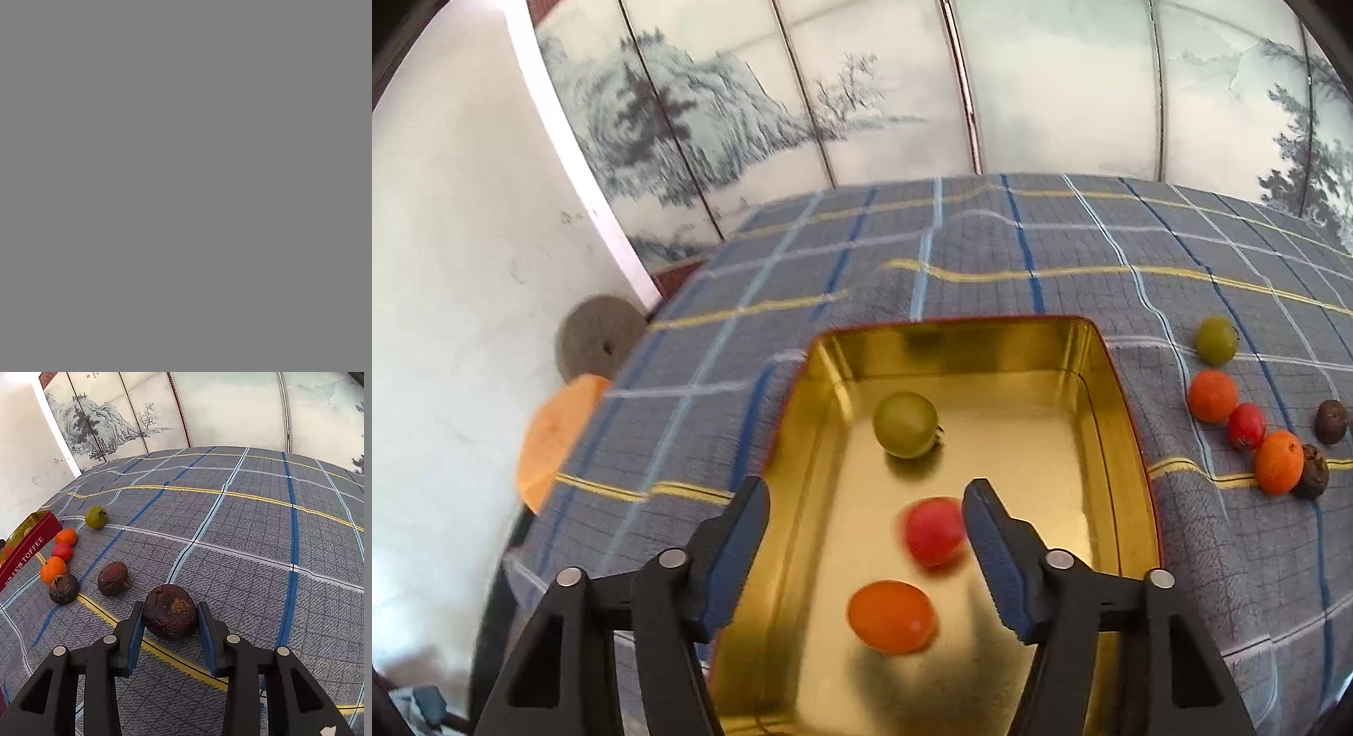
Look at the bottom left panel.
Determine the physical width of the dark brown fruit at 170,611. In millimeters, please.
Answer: 34 millimeters
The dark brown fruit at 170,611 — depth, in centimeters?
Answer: 10 centimeters
